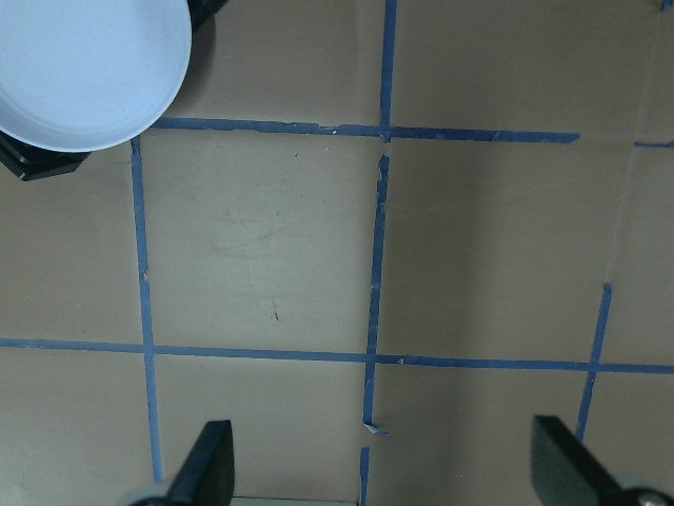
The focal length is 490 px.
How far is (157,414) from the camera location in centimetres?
54.8

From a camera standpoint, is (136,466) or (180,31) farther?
(136,466)

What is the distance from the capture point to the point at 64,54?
432 mm

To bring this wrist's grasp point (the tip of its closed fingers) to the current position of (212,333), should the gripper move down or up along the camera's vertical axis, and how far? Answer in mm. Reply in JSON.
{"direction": "down", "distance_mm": 26}

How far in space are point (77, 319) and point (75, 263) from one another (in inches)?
2.50

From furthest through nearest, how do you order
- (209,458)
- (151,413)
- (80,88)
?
(151,413)
(80,88)
(209,458)

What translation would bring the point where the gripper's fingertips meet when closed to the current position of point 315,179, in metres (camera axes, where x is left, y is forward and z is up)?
(0.036, 0.315, 0.131)

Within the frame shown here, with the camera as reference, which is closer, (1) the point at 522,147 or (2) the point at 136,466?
(1) the point at 522,147

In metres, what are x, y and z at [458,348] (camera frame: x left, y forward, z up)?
(-0.127, 0.521, -0.100)

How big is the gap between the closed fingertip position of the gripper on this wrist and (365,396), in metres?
0.391

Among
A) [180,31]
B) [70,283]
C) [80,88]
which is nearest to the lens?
[180,31]

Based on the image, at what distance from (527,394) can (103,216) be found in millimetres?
483

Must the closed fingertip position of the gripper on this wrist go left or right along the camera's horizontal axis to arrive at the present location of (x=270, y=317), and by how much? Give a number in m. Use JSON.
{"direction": "left", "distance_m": 0.086}

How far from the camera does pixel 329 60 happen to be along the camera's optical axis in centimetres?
44.6

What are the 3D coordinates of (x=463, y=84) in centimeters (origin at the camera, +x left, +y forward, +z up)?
(-11.4, 45.0, 15.7)

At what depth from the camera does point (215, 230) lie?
490 mm

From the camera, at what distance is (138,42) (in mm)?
430

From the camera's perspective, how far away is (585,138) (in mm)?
460

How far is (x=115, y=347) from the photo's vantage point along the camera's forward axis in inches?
20.72

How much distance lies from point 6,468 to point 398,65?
0.627 m

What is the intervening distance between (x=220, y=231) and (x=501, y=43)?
12.50 inches

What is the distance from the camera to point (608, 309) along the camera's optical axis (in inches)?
19.91

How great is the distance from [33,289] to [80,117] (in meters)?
0.198

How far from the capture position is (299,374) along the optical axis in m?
0.532

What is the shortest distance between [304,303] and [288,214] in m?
0.095

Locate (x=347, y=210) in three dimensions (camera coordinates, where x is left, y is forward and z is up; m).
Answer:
(-0.007, 0.483, 0.044)

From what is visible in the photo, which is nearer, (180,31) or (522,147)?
(180,31)
